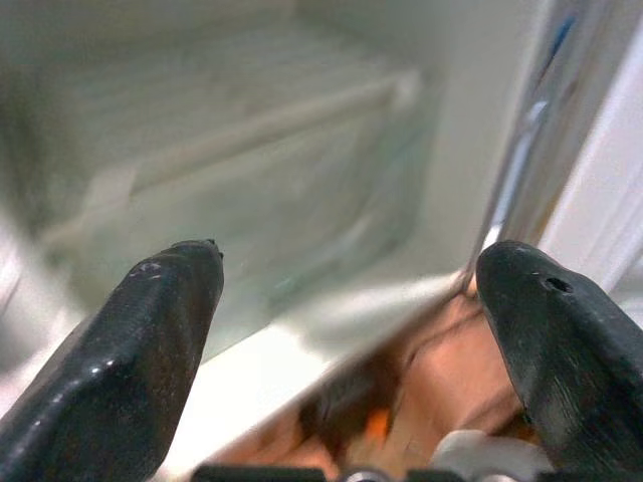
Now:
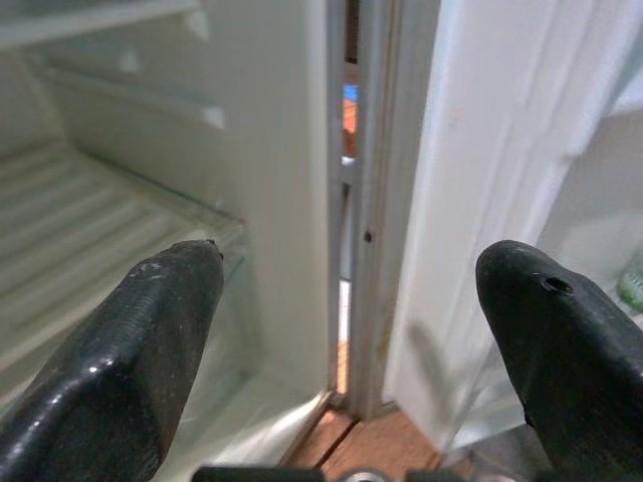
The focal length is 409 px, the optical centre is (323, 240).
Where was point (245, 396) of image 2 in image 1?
[391, 258]
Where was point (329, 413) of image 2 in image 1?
[460, 296]
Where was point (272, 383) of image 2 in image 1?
[417, 254]
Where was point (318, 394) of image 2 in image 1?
[456, 273]
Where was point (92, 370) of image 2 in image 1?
on the gripper
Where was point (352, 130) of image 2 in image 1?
out of view
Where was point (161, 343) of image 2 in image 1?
on the gripper
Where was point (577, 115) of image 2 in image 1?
out of view
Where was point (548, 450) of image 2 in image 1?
on the gripper
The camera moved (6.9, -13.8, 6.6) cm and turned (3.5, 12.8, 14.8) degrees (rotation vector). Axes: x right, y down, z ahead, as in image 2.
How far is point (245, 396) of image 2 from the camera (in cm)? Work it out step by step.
Match in image 1: (391, 258)
Lens distortion: small
Corrected for the turn = (391, 258) rotated by (-3.5, -12.8, -14.8) degrees = (306, 276)
Disparity in y = 276 - 396 = -120 px
Pixels from centre = 276 - 240 = 36 px
Depth = (focal length * move down - pixels from centre * move ahead) / disparity = (409 * (-13.8) - 36 * 6.6) / (-120) = (-5644.2 - 237.6) / (-120) = -5881.8 / (-120) = 49.0 cm
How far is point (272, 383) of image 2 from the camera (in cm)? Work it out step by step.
Match in image 1: (417, 254)
Lens distortion: small
Corrected for the turn = (417, 254) rotated by (-3.5, -12.8, -14.8) degrees = (329, 266)
Disparity in y = 266 - 383 = -117 px
Pixels from centre = 266 - 240 = 26 px
Depth = (focal length * move down - pixels from centre * move ahead) / disparity = (409 * (-13.8) - 26 * 6.6) / (-117) = (-5644.2 - 171.6) / (-117) = -5815.8 / (-117) = 49.7 cm
